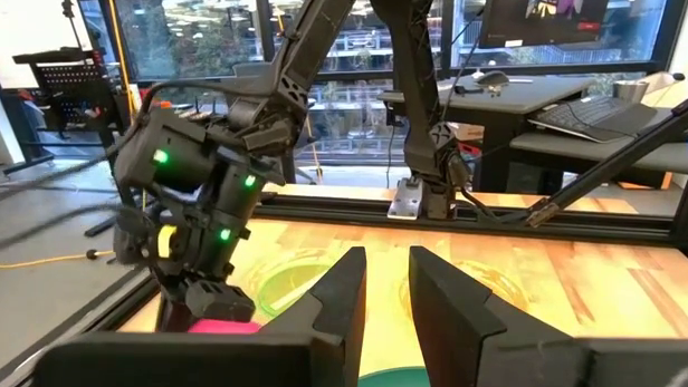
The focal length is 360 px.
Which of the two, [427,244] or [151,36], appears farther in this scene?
[151,36]

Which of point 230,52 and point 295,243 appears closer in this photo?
point 295,243

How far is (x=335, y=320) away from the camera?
6.2 cm

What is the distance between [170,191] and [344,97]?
119.54 inches

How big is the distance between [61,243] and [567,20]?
298.2 centimetres

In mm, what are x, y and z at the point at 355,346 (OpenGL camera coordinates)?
(2, -30, -71)

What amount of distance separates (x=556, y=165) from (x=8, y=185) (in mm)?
4614

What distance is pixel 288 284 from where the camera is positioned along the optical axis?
498 mm

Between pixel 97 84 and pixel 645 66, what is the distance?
3.708 metres

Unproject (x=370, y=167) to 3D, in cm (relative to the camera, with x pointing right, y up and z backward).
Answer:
(23.2, 22.5, -318.9)

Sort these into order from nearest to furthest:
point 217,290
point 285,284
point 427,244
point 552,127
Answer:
point 217,290
point 285,284
point 427,244
point 552,127

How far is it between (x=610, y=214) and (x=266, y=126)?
578 millimetres

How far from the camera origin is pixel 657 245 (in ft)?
1.724

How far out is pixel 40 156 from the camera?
3.986 metres

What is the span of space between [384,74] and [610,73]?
5.802ft

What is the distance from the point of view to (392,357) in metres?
0.378

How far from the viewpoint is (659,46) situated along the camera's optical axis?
8.641ft

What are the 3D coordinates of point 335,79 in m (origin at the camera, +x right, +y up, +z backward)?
(-0.073, 1.003, -3.199)

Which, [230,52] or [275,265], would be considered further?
[230,52]

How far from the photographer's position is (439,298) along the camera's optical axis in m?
0.076

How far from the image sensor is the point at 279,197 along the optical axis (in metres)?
0.734

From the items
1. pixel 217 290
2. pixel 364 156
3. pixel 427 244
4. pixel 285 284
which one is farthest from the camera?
pixel 364 156

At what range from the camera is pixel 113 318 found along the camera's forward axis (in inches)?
17.18
